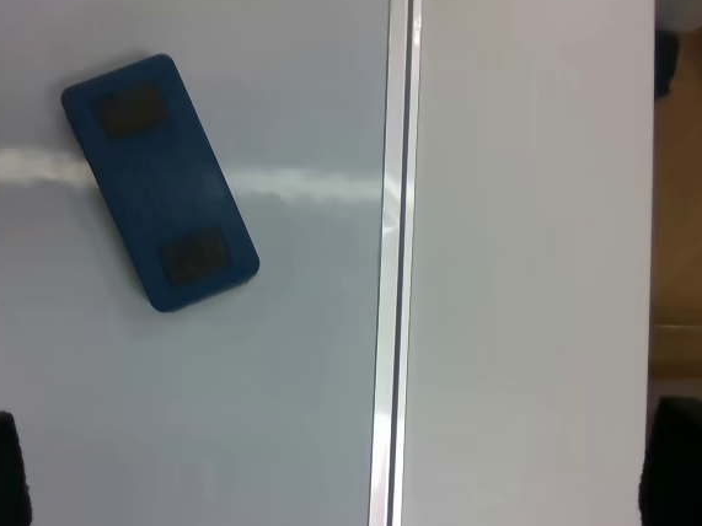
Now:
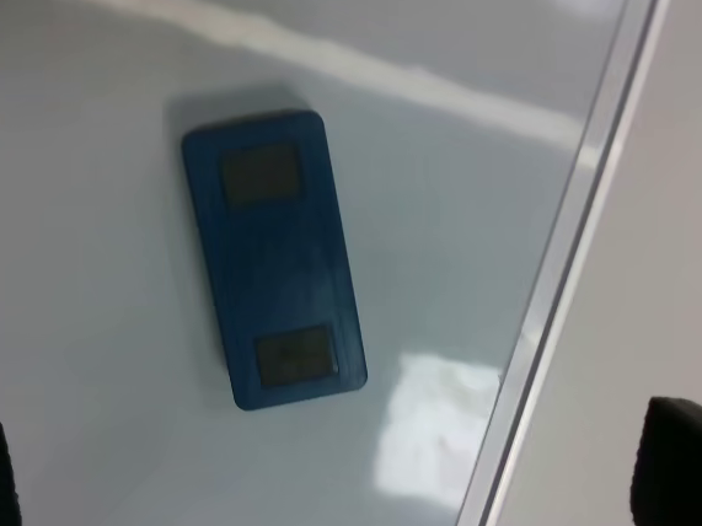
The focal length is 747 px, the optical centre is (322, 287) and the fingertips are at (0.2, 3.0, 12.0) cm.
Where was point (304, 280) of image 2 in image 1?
[187, 191]
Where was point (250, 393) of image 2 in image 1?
[163, 295]
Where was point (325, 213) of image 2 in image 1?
[191, 132]
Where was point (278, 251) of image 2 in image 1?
[160, 170]
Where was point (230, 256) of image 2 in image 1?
[121, 182]
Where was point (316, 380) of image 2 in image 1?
[217, 273]
